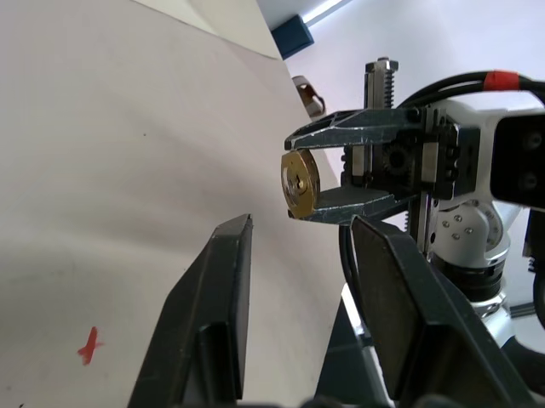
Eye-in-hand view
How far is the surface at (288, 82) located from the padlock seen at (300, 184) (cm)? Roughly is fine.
The actual distance between the surface at (288, 82) and the padlock seen at (300, 184) is close to 59 cm.
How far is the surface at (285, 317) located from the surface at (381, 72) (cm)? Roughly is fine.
The actual distance between the surface at (285, 317) and the surface at (381, 72) is close to 23 cm.
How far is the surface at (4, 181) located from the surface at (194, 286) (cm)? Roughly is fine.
The actual distance between the surface at (4, 181) and the surface at (194, 286) is close to 13 cm.
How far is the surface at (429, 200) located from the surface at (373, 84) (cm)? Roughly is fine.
The actual distance between the surface at (429, 200) and the surface at (373, 84) is close to 6 cm.
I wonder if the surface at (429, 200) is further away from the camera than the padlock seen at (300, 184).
yes
